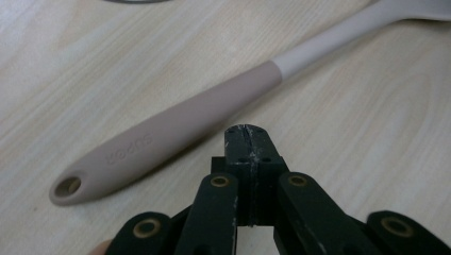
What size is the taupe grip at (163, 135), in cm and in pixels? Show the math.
Real size ≈ 13.4 cm
Endpoints: (52, 200), (278, 69)
Size in pixels = √((278 - 52)² + (200 - 69)²) = 261 px
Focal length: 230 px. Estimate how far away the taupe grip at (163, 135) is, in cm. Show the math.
Depth = focal length × real size / size in pixels = 230 × 13.4 / 261 = 11.8 cm
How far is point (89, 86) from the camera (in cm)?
13.0
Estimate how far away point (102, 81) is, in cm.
13.1
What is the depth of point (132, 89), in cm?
13.1
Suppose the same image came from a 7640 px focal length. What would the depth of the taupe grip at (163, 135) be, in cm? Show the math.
Depth = focal length × real size / size in pixels = 7640 × 13.4 / 261 = 392.2 cm
